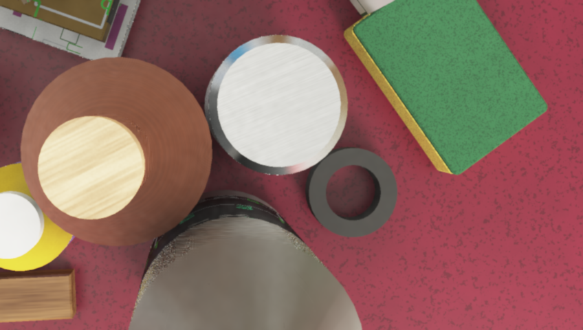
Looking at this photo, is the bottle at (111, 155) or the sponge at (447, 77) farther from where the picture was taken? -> sponge
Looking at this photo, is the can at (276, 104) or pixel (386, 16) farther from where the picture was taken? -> pixel (386, 16)
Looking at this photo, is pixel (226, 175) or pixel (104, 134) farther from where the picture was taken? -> pixel (226, 175)
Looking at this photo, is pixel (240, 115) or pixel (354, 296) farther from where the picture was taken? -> pixel (354, 296)
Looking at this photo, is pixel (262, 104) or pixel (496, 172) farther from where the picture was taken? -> pixel (496, 172)
